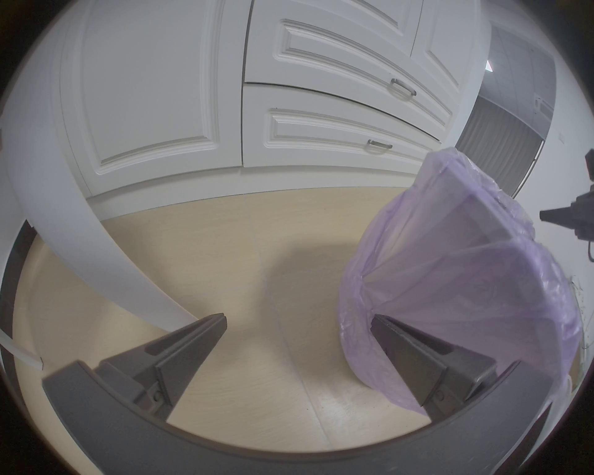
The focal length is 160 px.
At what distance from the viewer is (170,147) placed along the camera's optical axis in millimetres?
248

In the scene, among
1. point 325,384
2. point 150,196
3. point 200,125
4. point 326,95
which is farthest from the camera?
point 150,196

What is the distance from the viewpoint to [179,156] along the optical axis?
0.879 feet

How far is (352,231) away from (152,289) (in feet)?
1.269

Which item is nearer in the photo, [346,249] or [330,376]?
[330,376]

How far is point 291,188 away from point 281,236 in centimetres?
18.7

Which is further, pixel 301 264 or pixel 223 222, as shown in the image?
pixel 223 222

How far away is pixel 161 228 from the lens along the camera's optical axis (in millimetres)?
296

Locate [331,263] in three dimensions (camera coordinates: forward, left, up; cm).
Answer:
(31.2, -7.0, -5.0)

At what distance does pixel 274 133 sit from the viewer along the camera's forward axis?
313 mm

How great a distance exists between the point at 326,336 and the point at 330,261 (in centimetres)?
14.2

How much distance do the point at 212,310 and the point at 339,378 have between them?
0.215 m

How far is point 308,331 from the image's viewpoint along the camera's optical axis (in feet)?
0.726

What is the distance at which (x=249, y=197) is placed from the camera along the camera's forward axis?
40.8 cm

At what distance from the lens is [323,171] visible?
44.6 cm

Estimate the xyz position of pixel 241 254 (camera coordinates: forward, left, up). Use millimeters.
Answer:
(294, 104, -31)

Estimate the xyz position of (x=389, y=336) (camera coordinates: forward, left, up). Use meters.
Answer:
(0.068, -0.048, -0.051)

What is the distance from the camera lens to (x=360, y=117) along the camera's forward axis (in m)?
0.337

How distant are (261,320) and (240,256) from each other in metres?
0.123

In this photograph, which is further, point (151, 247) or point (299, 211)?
point (299, 211)

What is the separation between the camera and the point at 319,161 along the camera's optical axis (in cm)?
40.9

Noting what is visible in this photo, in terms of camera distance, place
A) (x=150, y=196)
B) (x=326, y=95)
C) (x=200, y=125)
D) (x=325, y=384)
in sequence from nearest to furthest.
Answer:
(x=325, y=384)
(x=200, y=125)
(x=326, y=95)
(x=150, y=196)

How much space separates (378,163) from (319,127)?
266mm
